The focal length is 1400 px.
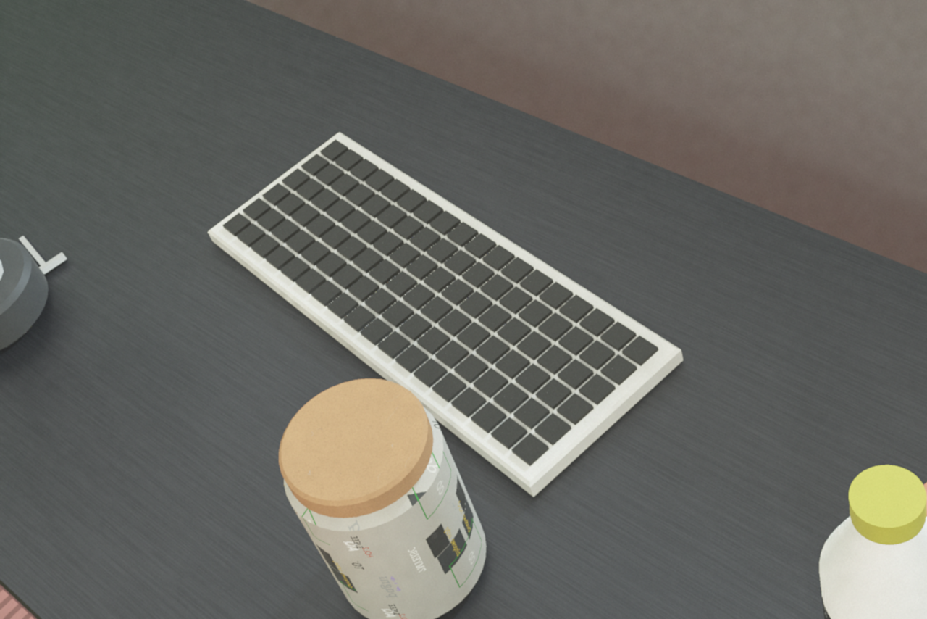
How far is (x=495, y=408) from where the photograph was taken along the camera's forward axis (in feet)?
2.828

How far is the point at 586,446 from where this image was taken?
0.843 meters

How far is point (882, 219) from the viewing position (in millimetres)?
1309

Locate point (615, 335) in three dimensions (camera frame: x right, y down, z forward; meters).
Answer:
(0.095, 0.016, 0.877)

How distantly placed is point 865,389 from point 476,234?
0.287 m

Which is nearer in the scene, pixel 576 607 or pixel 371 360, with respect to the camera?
pixel 576 607

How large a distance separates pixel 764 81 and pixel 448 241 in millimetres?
456

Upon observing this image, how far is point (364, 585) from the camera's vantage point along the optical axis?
761mm

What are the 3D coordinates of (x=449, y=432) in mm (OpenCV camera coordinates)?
(-9, 77, 880)

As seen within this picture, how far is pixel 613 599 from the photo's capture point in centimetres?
77.5

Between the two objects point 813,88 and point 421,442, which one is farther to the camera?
point 813,88

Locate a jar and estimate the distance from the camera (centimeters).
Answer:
(382, 500), 70.9 centimeters

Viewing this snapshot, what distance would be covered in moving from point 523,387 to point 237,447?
194mm

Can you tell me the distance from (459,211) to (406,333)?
115 millimetres

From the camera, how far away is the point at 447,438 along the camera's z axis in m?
0.877

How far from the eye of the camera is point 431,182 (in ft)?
3.409

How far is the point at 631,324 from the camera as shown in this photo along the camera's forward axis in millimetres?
884
